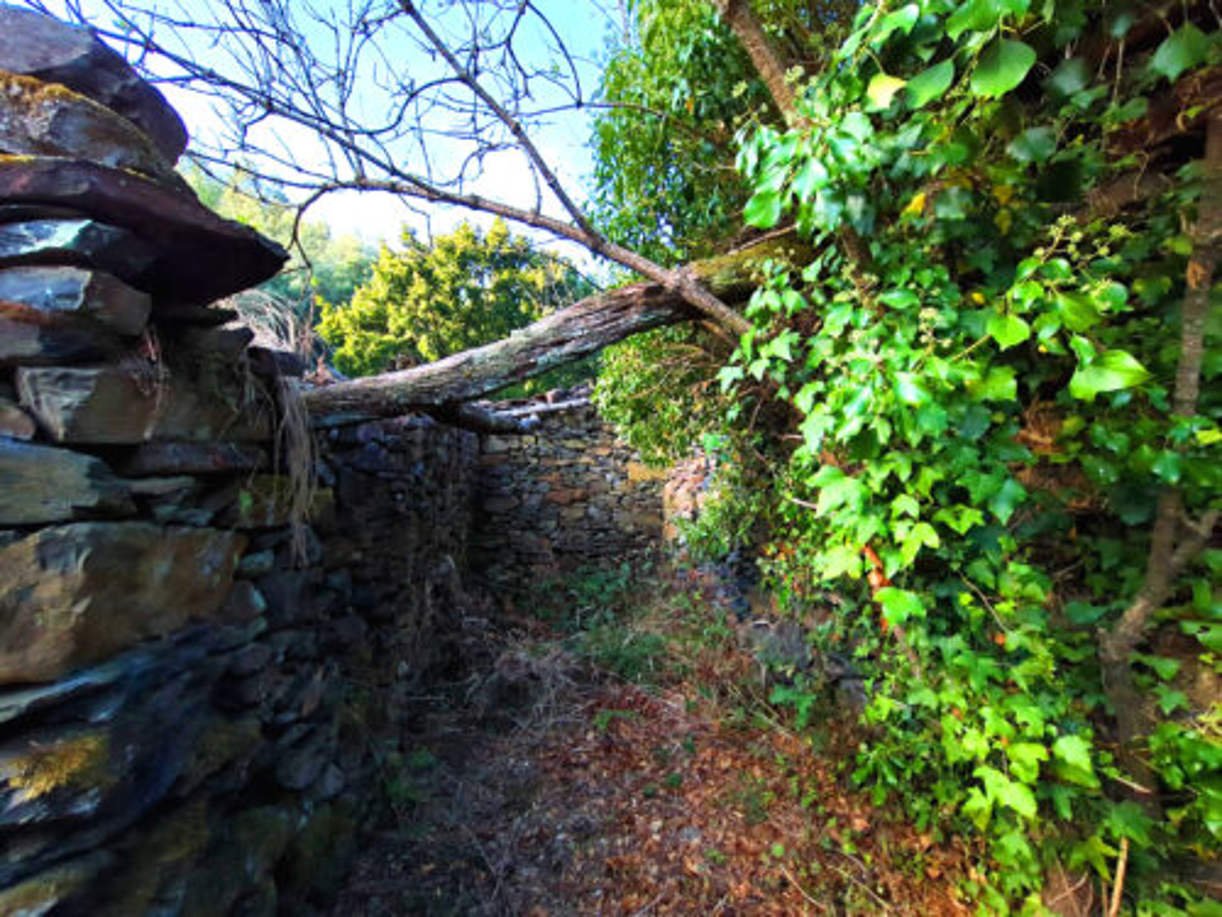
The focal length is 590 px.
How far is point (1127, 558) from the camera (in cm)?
83.2
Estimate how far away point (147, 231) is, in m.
0.831
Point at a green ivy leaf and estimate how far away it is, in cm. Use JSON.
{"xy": [1108, 375], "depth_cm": 67.7}
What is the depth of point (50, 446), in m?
0.759
